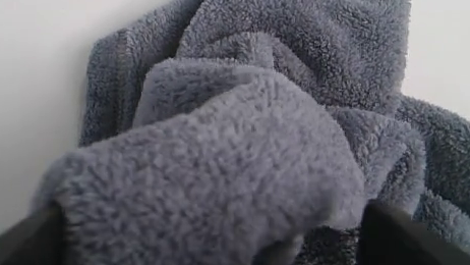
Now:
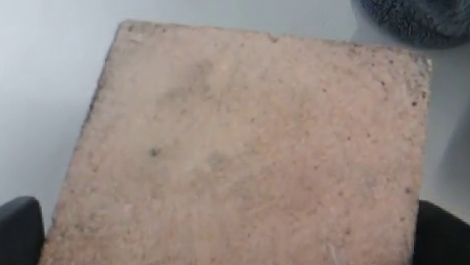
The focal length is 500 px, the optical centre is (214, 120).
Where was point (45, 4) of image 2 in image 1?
out of view
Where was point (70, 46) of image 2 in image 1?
out of view
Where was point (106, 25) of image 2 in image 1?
out of view
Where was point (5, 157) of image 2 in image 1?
out of view
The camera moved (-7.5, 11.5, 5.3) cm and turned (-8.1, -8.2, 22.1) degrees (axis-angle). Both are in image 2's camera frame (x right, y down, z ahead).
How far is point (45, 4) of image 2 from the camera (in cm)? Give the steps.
Same point in image 1: out of view, so can't triangulate
Depth by eye ≈ 21.5 cm
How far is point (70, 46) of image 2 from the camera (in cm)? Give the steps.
Same point in image 1: out of view, so can't triangulate
Depth by eye ≈ 20.9 cm
